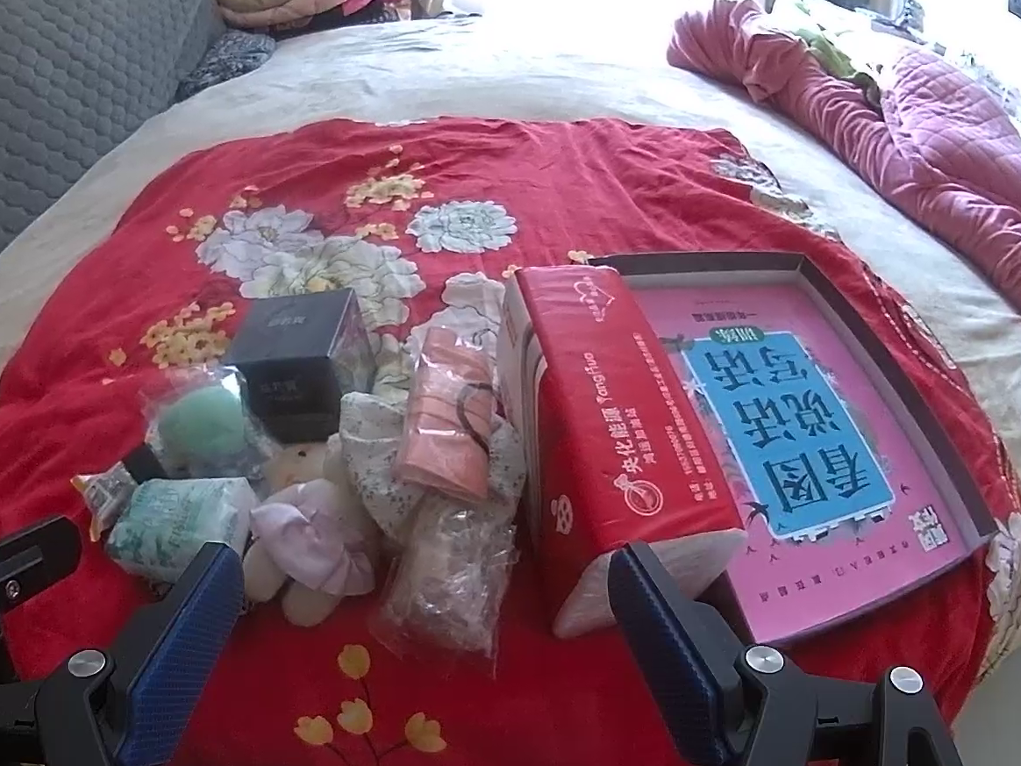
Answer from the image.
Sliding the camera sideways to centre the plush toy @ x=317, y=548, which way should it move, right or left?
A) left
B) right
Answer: A
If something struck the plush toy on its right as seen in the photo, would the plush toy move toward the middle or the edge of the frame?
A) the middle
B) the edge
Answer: B
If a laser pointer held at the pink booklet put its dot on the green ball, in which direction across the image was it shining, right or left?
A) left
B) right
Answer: A
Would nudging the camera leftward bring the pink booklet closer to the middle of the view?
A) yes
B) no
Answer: B
